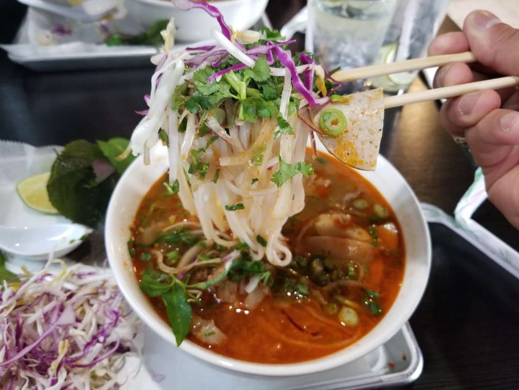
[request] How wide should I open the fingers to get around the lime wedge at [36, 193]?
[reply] I'd put it at 28 mm.
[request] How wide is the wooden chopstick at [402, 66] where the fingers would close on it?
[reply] About 6 mm.
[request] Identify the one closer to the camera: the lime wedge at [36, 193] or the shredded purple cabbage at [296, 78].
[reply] The shredded purple cabbage, it seems.
